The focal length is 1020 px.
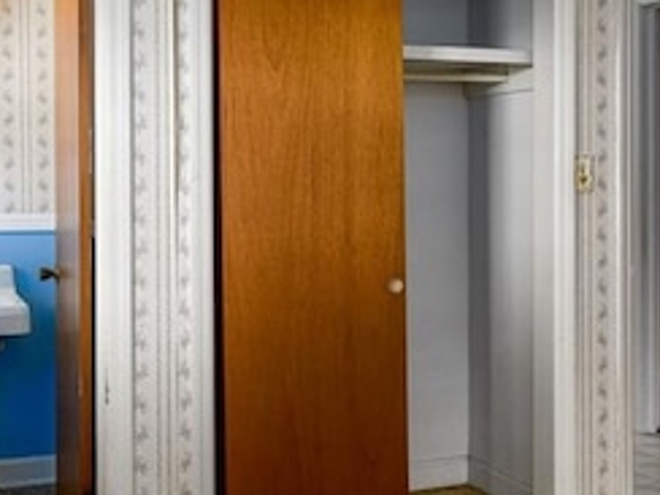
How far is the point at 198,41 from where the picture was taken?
2959 mm

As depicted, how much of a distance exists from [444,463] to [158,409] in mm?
1577

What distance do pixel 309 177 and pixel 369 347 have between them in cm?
57

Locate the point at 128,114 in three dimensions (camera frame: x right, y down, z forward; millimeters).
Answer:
(-578, -380, 2885)

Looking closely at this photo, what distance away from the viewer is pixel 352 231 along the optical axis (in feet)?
10.6

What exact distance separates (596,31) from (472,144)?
2.34ft

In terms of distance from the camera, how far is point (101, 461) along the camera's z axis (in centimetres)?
294

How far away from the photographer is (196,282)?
9.86 feet

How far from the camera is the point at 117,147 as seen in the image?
288 cm

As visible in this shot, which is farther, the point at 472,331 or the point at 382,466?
the point at 472,331

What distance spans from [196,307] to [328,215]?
19.9 inches

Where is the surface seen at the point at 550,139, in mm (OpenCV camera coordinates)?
(751, -374, 3544)

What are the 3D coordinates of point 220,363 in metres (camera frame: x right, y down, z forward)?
(-0.33, 0.35, 3.09)

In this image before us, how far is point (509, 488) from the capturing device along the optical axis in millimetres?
3947

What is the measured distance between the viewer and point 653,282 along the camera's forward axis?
17.6 feet

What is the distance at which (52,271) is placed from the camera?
3.47 meters

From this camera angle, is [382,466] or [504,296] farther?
[504,296]

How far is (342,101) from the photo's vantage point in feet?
10.4

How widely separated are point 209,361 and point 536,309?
1.24 meters

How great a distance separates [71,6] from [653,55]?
3248 millimetres

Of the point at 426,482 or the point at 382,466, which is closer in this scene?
the point at 382,466
